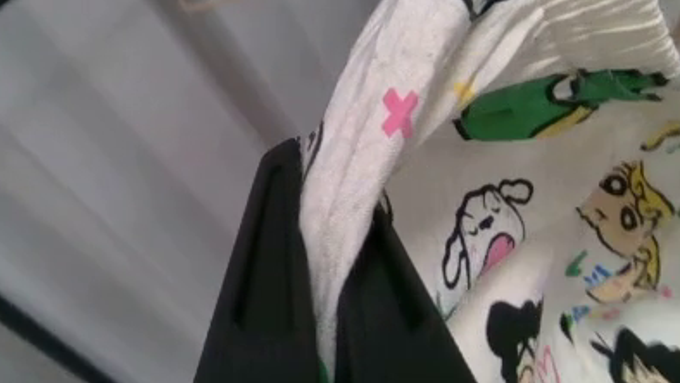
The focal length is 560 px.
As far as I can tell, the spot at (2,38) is 74.2 centimeters from the camera.
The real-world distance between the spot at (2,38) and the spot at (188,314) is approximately 63.6 centimeters.
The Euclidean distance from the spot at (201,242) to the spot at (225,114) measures 26.0 centimeters.
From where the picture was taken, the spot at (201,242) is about 109.6 centimeters away.
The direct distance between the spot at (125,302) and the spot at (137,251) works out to 10.6 centimeters.
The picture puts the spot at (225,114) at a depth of 104.1 centimeters.
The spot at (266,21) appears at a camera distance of 102.5 centimeters.
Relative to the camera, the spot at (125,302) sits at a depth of 102.1 centimeters.
